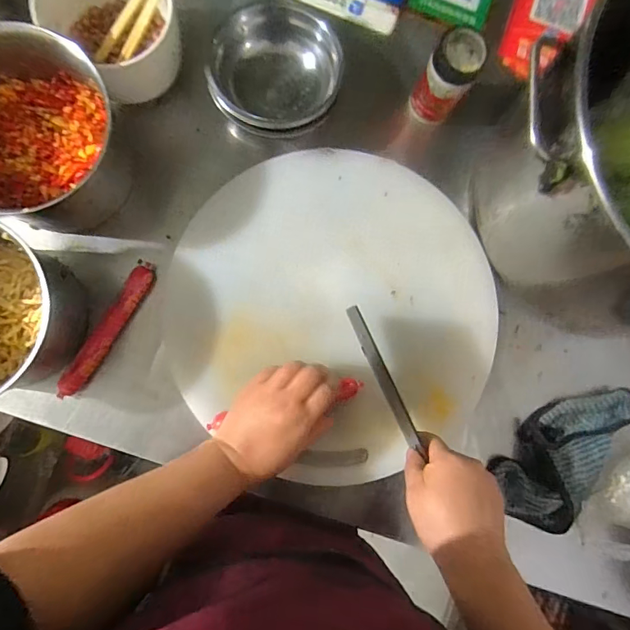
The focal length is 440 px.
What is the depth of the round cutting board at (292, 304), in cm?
51.5
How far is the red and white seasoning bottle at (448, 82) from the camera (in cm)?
50.3
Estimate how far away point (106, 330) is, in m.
0.485
